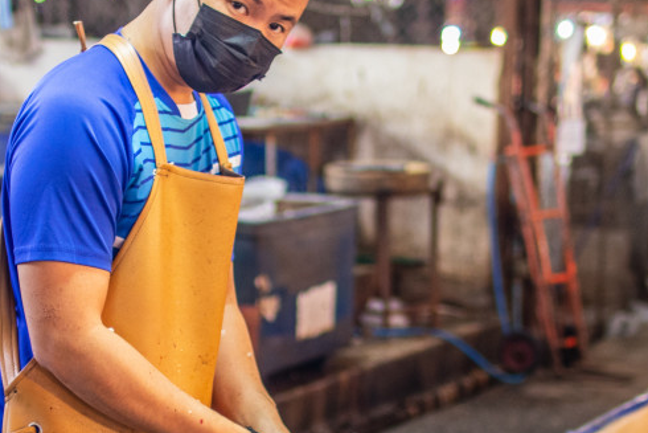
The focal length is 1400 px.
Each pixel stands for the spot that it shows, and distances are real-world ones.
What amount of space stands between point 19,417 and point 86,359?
0.81 feet

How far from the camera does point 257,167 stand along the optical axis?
1150 centimetres

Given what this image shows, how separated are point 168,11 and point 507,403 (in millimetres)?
8084

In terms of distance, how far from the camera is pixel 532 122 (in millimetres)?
11145

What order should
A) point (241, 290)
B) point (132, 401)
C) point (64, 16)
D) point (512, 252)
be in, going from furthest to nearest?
point (64, 16) → point (512, 252) → point (241, 290) → point (132, 401)

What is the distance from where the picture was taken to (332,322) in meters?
9.09

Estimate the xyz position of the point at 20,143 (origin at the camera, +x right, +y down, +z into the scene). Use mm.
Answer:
(-503, -120, 2307)

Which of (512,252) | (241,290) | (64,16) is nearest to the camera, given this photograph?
(241,290)

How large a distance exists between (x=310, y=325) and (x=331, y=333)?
13.5 inches

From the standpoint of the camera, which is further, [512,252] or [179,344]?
[512,252]

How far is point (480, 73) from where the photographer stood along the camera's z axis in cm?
1144

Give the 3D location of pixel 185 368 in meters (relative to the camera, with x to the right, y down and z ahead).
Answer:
(-0.26, 0.28, 2.57)

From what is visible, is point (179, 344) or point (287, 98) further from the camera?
point (287, 98)

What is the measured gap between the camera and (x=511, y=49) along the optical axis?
434 inches

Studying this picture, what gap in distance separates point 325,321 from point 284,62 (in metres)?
4.04

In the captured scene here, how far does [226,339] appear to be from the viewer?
2845 millimetres

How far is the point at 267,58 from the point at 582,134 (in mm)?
8660

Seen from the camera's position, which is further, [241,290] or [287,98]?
[287,98]

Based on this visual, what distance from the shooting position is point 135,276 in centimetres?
242

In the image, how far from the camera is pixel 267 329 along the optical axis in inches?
328

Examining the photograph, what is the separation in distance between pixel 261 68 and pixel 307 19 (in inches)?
459

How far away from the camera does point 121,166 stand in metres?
2.34

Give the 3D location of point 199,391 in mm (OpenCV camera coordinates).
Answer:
(-237, 331, 2626)
